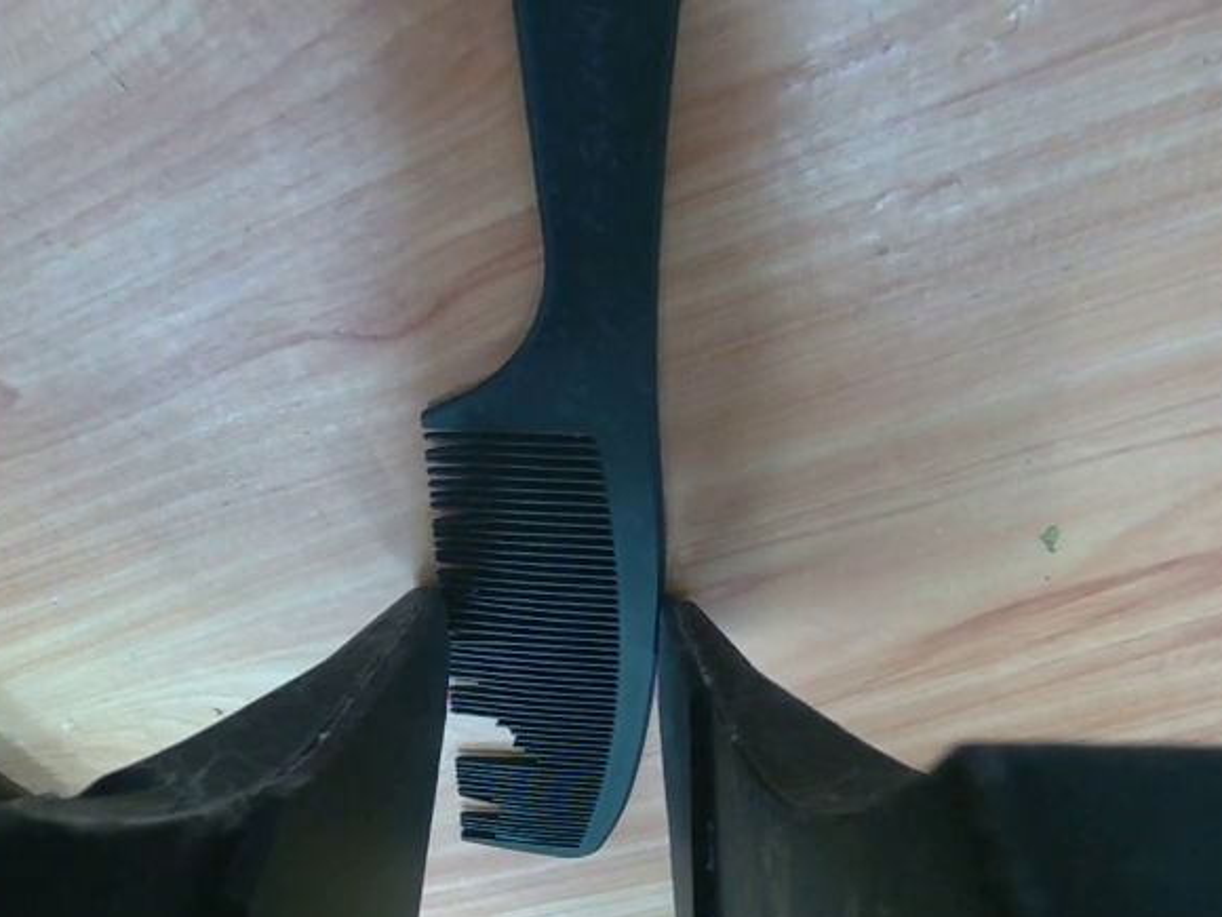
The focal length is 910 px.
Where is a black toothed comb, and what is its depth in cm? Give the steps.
Pixel: (542, 441)
Opposite edges: (424, 423), (655, 428)
Size in the image = √((655 − 424)² + (428 − 423)²) = 231 px
True size ≈ 3.2 cm
Distance from the camera = focal length × true size / size in the image = 910 × 3.2 / 231 = 12.6 cm
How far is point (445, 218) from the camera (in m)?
0.11
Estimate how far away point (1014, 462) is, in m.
0.13
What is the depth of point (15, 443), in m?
0.13
